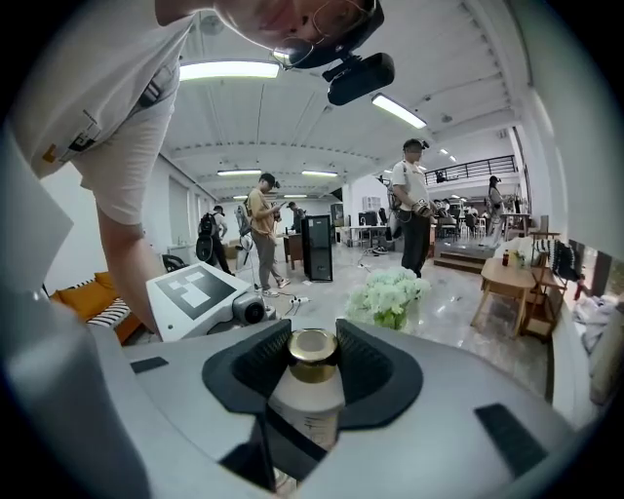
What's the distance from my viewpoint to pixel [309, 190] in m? 5.32 meters
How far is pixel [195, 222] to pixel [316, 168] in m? 4.61 meters
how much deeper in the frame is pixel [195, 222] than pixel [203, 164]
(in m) 1.08 meters
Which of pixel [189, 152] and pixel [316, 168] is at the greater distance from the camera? pixel [316, 168]
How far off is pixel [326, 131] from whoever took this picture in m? 2.67 meters
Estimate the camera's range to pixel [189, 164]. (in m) 3.00 meters
